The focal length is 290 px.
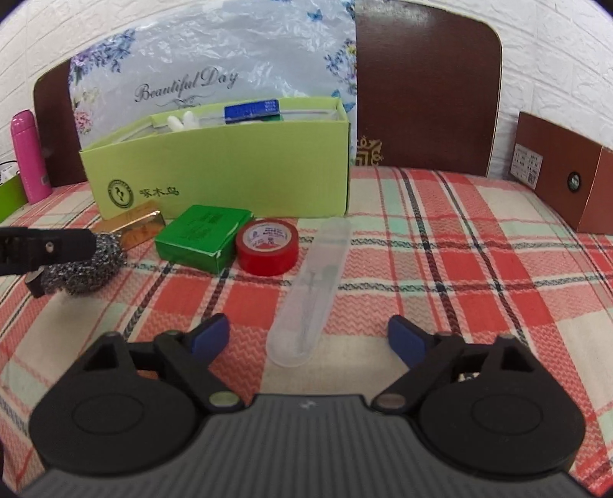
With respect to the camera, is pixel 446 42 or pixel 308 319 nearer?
pixel 308 319

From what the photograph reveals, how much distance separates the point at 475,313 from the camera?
16.0 cm

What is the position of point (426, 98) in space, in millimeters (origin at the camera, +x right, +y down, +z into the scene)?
(157, -198, 313)

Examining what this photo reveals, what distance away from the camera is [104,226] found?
0.214m

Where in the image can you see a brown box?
(567, 180)

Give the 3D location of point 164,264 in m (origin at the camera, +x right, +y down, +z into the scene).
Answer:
(-0.113, 0.012, 0.205)

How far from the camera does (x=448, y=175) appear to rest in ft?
1.082

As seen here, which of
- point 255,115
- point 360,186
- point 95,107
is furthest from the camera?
point 95,107

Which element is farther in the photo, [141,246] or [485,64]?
[485,64]

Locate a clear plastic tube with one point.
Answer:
(312,291)

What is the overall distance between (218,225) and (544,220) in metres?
0.342

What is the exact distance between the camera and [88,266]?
0.164 meters

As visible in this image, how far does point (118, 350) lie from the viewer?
0.071 m

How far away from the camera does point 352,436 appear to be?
46mm

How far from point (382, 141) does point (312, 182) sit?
0.596 feet

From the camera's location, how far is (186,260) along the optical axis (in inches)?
7.82

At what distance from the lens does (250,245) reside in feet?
0.645

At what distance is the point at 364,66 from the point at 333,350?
329 millimetres

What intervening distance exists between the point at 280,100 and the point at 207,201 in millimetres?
174
